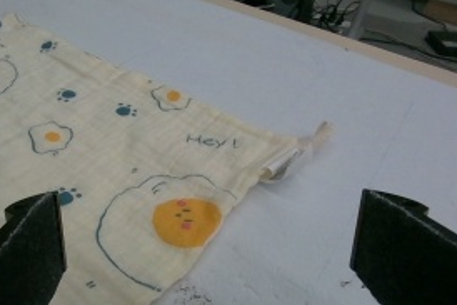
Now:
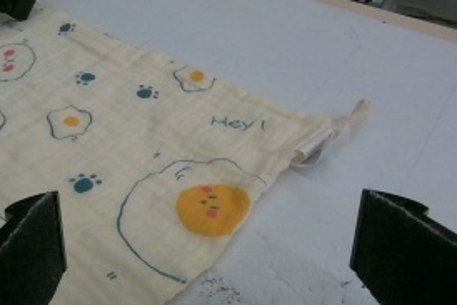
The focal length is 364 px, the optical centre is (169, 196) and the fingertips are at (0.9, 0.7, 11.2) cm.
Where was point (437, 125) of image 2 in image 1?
[392, 146]
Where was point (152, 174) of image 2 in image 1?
[130, 188]
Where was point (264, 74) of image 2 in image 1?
[236, 95]
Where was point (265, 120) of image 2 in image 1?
[236, 139]
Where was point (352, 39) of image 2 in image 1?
[317, 65]
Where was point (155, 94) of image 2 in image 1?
[134, 112]
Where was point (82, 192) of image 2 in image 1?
[63, 205]
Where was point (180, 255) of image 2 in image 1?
[156, 265]
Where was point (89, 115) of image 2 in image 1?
[70, 131]
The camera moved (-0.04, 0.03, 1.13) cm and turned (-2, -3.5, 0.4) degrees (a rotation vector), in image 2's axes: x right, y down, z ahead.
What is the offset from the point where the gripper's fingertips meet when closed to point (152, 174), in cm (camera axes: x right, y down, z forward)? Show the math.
Match in image 1: (130, 188)
Lens distortion: small
Without the rotation = (130, 188) rotated by (2, 3.5, -0.4) degrees = (152, 176)
Parallax in y = 176 - 174 = 2 px, too small to triangulate
Estimated depth: about 19.7 cm
Right of the camera = (x - centre x) * depth / focal length = (152 - 169) * 19.7 / 364 = -0.9 cm
Down from the camera = (y - centre y) * depth / focal length = (174 - 196) * 19.7 / 364 = -1.2 cm
From the fingertips = (right, down, depth) - fingertips = (-0.9, -1.2, 19.7) - (0.9, 0.7, 11.2) = (-1.8, -1.9, 8.5) cm
If I closed now, would that point be between the fingertips? no
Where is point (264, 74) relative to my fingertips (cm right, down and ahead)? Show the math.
Match in image 1: (236, 95)
Lens distortion: small
Without the rotation = (236, 95) rotated by (2, 3.5, -0.4) degrees = (259, 79)
Parallax in x = 259 - 264 = -5 px, too small to triangulate
Estimated depth: about 25.7 cm
Right of the camera = (x - centre x) * depth / focal length = (264 - 169) * 25.7 / 364 = 6.7 cm
Down from the camera = (y - centre y) * depth / focal length = (74 - 196) * 25.7 / 364 = -8.6 cm
From the fingertips = (right, down, depth) - fingertips = (6.7, -8.6, 25.7) - (0.9, 0.7, 11.2) = (5.8, -9.3, 14.5) cm
If I closed now, would that point be between the fingertips? no
